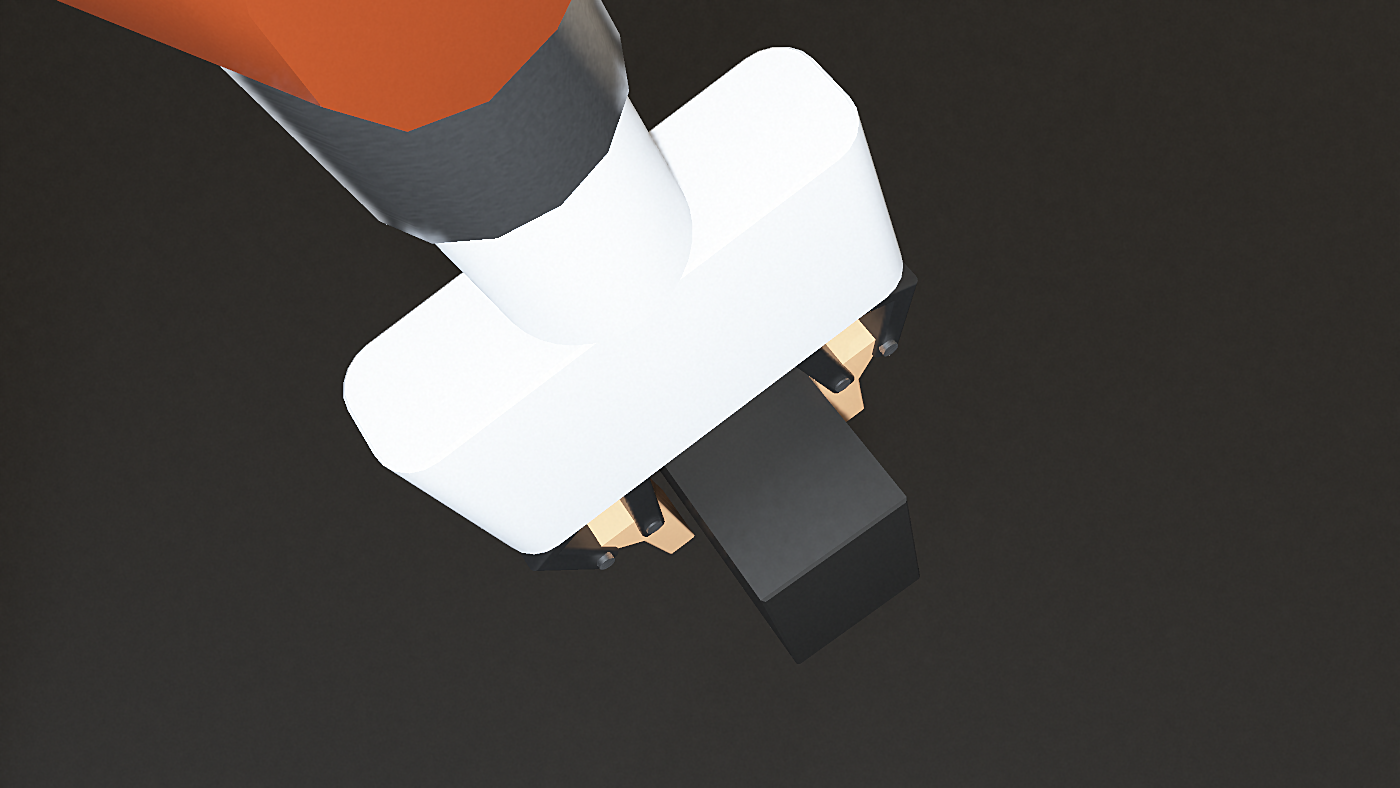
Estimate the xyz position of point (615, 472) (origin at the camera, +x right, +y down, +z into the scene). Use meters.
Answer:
(-0.019, 0.017, 0.295)

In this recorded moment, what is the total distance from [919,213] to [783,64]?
108.8 cm

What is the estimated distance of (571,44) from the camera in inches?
7.29

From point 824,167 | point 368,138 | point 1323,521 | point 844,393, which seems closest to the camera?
point 368,138

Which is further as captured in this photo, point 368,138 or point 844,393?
point 844,393

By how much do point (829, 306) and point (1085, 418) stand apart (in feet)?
2.584

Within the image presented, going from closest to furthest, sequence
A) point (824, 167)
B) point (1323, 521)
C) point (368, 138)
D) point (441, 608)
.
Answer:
point (368, 138) < point (824, 167) < point (441, 608) < point (1323, 521)

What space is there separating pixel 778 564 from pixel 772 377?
0.051 metres

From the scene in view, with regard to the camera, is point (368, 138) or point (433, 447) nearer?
point (368, 138)

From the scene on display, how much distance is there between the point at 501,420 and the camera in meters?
0.252

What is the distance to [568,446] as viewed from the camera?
0.274 meters

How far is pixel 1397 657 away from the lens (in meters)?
0.837

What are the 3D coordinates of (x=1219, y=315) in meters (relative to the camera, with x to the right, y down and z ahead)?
(0.474, -0.072, 1.221)

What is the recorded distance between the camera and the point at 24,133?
1195 mm

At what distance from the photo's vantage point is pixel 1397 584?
0.904 m

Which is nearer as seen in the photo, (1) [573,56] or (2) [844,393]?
(1) [573,56]

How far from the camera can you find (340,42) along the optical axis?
0.436 ft

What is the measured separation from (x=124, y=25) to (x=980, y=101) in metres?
1.584

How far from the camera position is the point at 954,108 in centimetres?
160.6

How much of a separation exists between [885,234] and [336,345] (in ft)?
2.459

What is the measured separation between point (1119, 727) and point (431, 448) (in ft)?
1.972

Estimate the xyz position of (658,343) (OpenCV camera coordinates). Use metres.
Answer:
(-0.008, -0.010, 0.264)

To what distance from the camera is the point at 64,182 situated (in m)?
1.127
